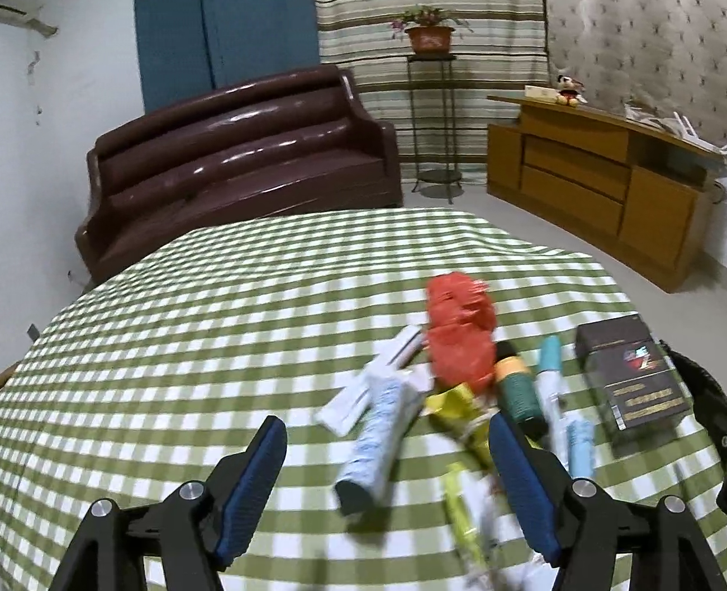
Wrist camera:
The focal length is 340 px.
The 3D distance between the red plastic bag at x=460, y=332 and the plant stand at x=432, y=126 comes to 215.9 cm.
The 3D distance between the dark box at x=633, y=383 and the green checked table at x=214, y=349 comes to 31.2 cm.
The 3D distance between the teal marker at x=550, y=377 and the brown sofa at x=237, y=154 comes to 214.1 cm.
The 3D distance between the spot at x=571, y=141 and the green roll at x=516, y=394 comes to 165.5 cm.
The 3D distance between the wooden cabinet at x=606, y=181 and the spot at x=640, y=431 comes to 157.1 cm.
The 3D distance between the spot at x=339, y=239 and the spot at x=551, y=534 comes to 41.9 cm.
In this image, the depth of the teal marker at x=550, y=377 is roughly 18.5 cm.
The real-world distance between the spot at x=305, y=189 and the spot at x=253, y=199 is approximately 27.8 cm.
